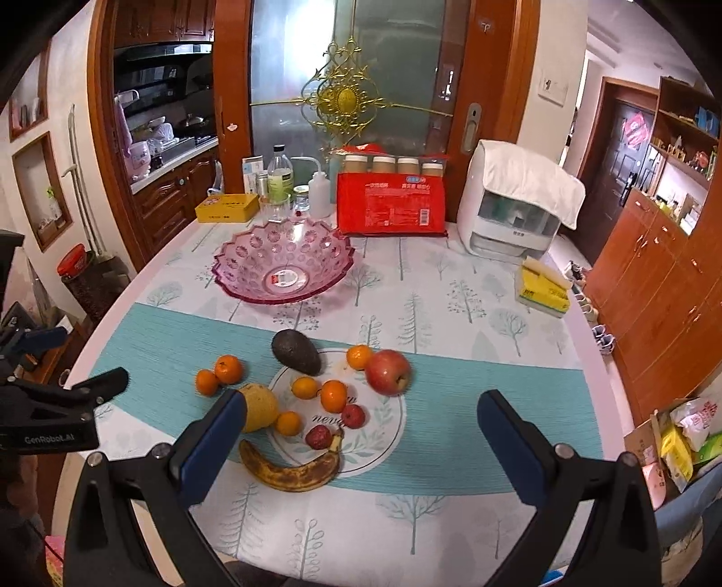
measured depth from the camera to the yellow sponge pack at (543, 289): 20.6 in.
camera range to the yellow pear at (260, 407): 12.0 in.
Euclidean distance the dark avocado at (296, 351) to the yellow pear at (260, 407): 4.0 in.
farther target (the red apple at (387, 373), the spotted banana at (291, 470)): The red apple.
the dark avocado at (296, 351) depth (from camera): 15.0 in.
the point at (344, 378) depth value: 16.1 in.
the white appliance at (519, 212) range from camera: 22.1 in.
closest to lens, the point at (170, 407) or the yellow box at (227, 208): The point at (170, 407).
